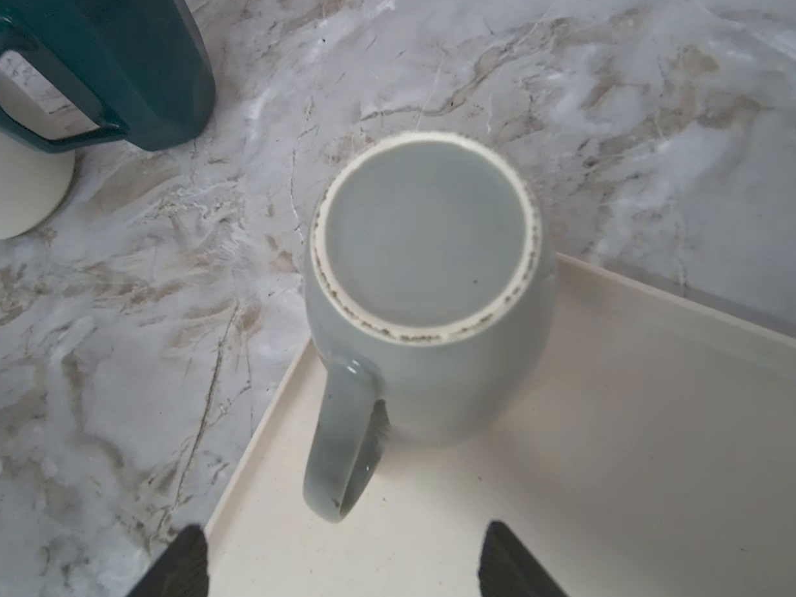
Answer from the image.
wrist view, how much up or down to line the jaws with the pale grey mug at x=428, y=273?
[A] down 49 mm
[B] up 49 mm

B

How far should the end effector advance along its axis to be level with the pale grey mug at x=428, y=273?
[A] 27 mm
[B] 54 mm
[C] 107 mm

A

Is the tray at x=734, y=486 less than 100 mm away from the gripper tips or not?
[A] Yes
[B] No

B

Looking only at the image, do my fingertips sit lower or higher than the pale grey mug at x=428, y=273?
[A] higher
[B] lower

B

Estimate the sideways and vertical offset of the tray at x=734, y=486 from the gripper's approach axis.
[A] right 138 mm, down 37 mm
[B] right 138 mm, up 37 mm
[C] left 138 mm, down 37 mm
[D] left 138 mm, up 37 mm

A

